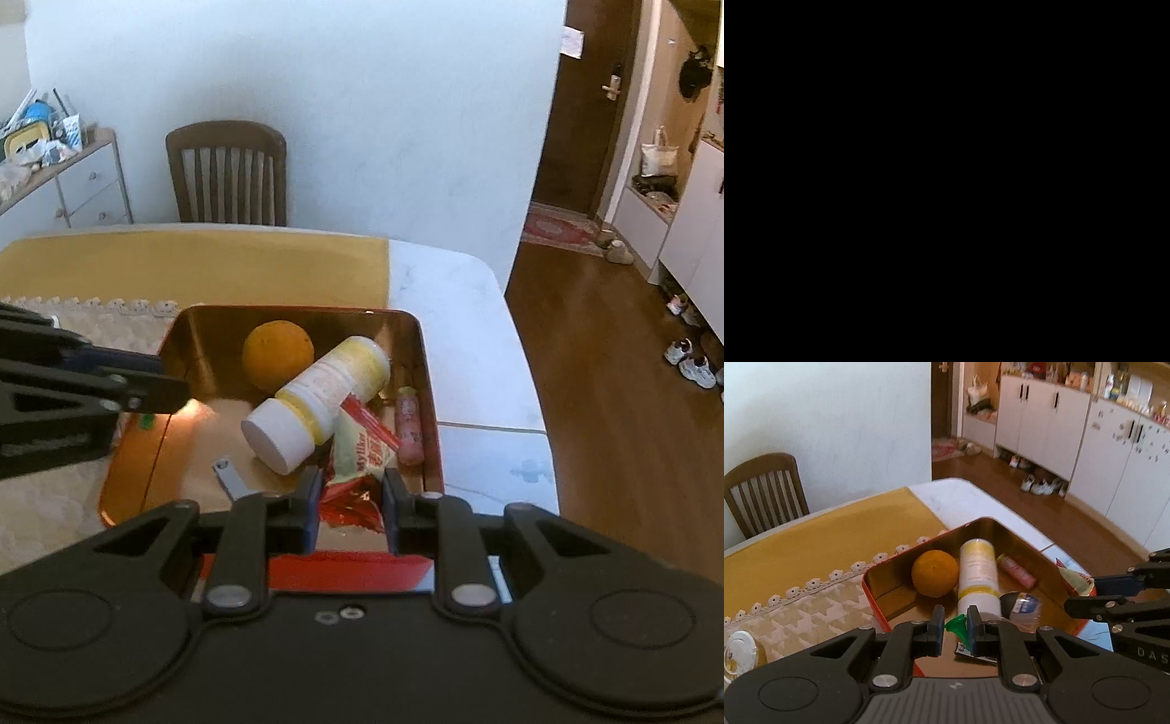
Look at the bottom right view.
**Question:** Which is the more faraway one, the surface at [1018, 621] or the surface at [911, 457]?
**Answer:** The surface at [911, 457]

**Question:** what is distance between the pink tube at [1018, 571] and the surface at [1018, 621]
(Unit: cm) A rough figure will do.
**Answer:** Around 7cm

**Question:** Along the viewing direction, how far away is the pink tube at [1018, 571] in cm? A rough figure will do.
**Answer:** Around 29cm

**Question:** Along the viewing direction, how far away is the small plastic bottle at [1022, 604] in cm? A rough figure will do.
**Answer:** Around 24cm

**Question:** So which is further, the surface at [1020, 442] or the surface at [1131, 503]?
**Answer:** The surface at [1020, 442]

**Question:** The surface at [1152, 547] closer than 50cm to the lens? Return a boolean.
**Answer:** False

**Question:** Find the depth of the surface at [1049, 397]. (Unit: cm) A rough figure will do.
**Answer:** Around 158cm

**Question:** Give me the depth of the surface at [842, 568]. (Unit: cm) A rough figure will do.
**Answer:** Around 32cm

